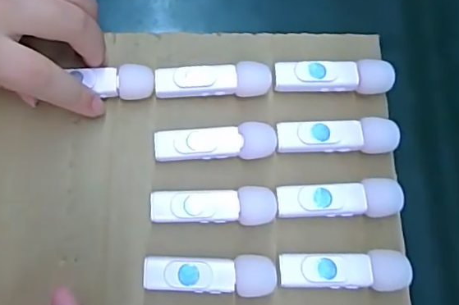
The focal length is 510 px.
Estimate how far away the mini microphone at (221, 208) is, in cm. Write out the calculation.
Edges: (150, 206), (276, 206)
Real size across the view ≈ 6.7 cm
Size in pixels = 276 - 150 = 126 px
Distance from the camera = focal length × real size / size in pixels = 510 × 6.7 / 126 = 27.1 cm
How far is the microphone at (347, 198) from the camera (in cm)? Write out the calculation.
Edges: (276, 198), (404, 198)
Real size across the view ≈ 6.7 cm
Size in pixels = 404 - 276 = 128 px
Distance from the camera = focal length × real size / size in pixels = 510 × 6.7 / 128 = 26.7 cm
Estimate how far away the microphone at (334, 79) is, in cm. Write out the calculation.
Edges: (274, 76), (395, 76)
Real size across the view ≈ 6.9 cm
Size in pixels = 395 - 274 = 121 px
Distance from the camera = focal length × real size / size in pixels = 510 × 6.9 / 121 = 29.1 cm
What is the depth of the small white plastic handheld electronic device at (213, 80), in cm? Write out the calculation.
Edges: (154, 80), (271, 78)
Real size across the view ≈ 6.6 cm
Size in pixels = √((271 - 154)² + (80 - 78)²) = 117 px
Distance from the camera = focal length × real size / size in pixels = 510 × 6.6 / 117 = 28.8 cm
